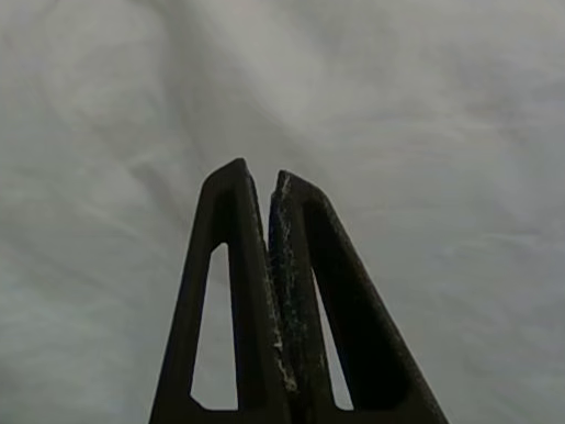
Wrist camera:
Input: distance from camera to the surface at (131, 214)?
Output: The scene depth at the surface at (131, 214) is 30.2 cm.
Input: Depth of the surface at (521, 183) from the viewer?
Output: The surface at (521, 183) is at a depth of 30.4 cm.
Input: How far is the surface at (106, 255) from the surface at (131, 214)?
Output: The estimated distance from the surface at (131, 214) to the surface at (106, 255) is 2.1 cm.
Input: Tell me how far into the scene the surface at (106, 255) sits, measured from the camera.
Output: The distance between the camera and the surface at (106, 255) comes out to 30.4 cm.
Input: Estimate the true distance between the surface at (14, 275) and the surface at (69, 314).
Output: The surface at (14, 275) and the surface at (69, 314) sit about 3.0 cm from each other.
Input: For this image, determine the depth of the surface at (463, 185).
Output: The surface at (463, 185) appears at a camera distance of 30.0 cm.
